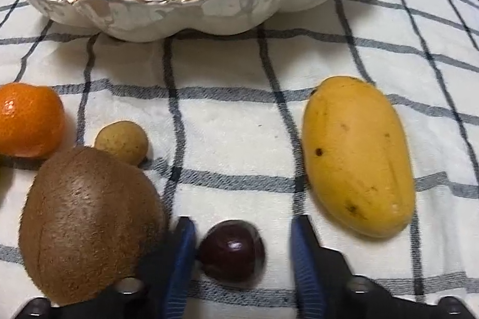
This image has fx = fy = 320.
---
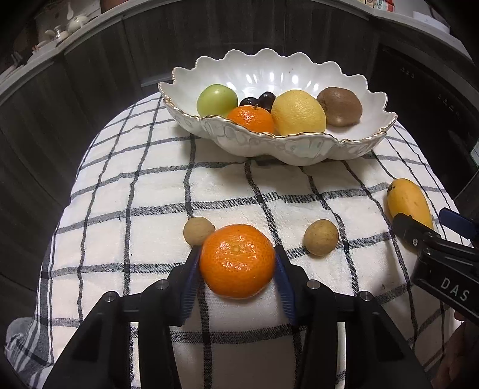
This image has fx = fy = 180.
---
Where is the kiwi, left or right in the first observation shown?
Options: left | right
left
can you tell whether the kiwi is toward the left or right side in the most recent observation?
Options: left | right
right
